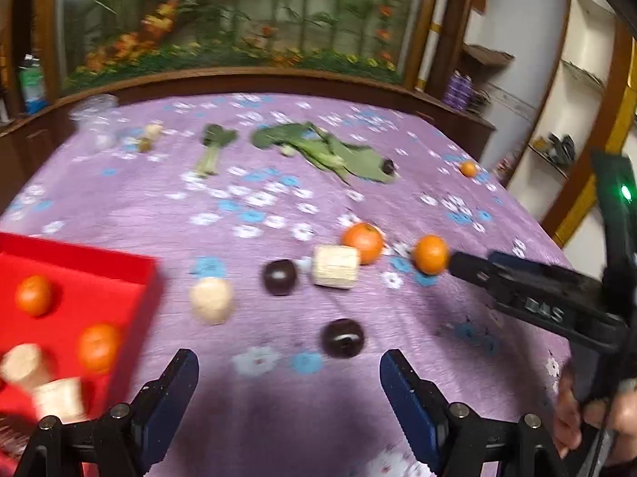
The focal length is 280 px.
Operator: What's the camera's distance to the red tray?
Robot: 176 millimeters
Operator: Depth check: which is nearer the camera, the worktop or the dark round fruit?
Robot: the dark round fruit
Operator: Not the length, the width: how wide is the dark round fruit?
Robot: 29 millimeters
